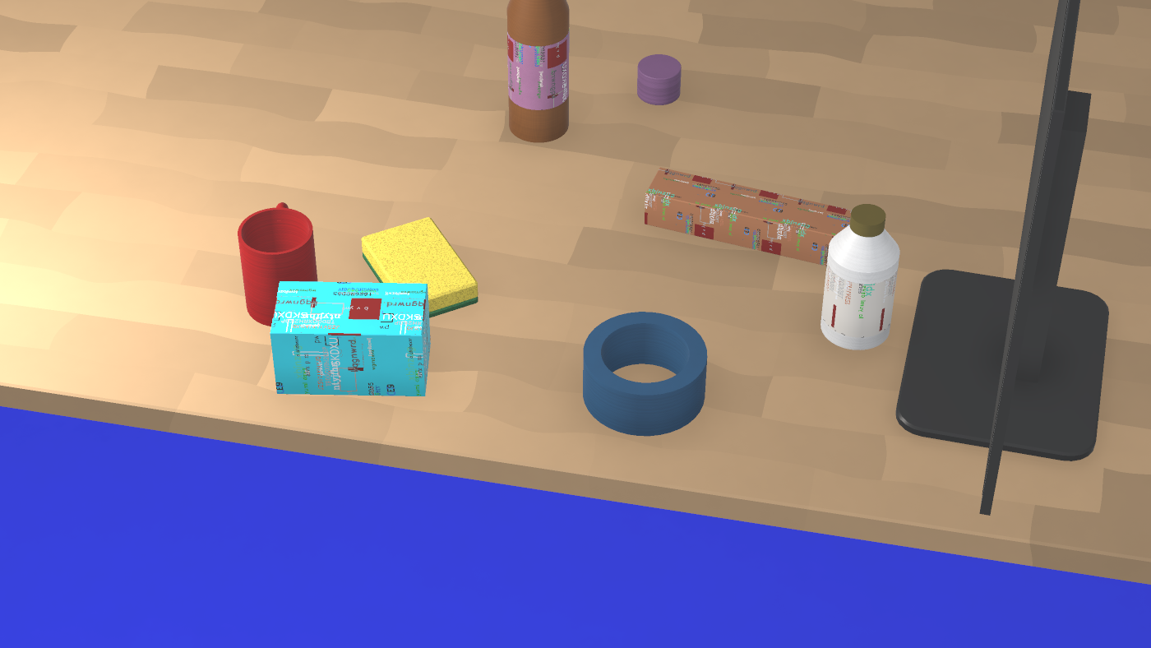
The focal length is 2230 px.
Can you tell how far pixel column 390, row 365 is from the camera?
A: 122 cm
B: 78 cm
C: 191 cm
C

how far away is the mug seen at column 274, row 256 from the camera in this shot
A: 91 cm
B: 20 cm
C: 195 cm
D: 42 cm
C

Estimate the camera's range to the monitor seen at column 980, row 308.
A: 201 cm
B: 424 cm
A

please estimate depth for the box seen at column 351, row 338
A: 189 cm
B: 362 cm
A

